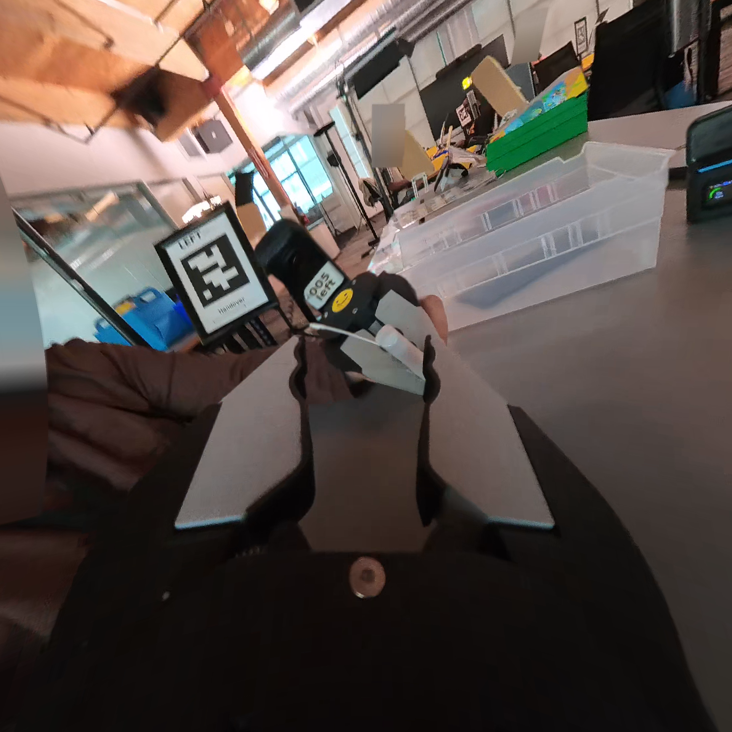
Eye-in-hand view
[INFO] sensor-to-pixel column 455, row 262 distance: 33.9 cm
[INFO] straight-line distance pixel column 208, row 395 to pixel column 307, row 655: 48.1 cm
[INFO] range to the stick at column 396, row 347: 15.7 cm
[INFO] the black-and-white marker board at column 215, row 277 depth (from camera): 83.0 cm
